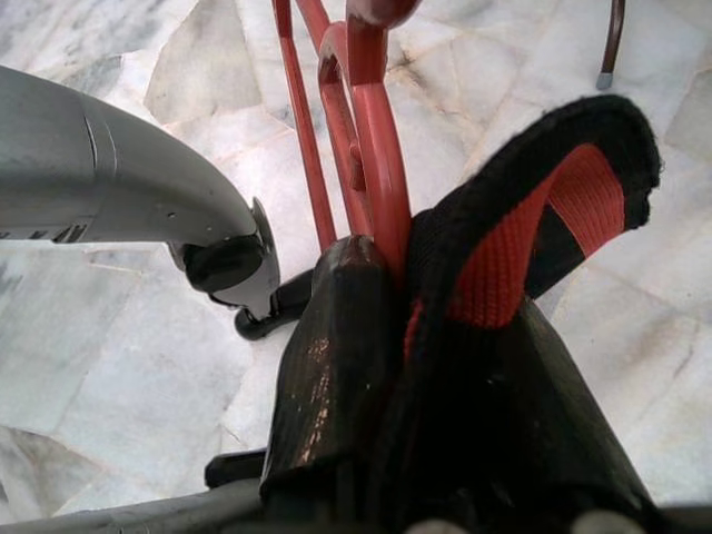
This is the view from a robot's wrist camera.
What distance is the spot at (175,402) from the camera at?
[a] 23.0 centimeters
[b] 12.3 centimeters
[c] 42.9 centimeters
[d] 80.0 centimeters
d
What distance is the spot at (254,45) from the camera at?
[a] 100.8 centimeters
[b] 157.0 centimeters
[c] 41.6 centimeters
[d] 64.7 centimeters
a
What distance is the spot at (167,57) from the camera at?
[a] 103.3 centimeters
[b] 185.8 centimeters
a
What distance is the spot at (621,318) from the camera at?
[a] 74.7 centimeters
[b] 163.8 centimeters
a
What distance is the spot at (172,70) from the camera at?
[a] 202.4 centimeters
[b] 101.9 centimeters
b
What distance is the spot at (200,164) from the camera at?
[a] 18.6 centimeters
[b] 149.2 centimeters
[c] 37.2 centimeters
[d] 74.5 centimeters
c
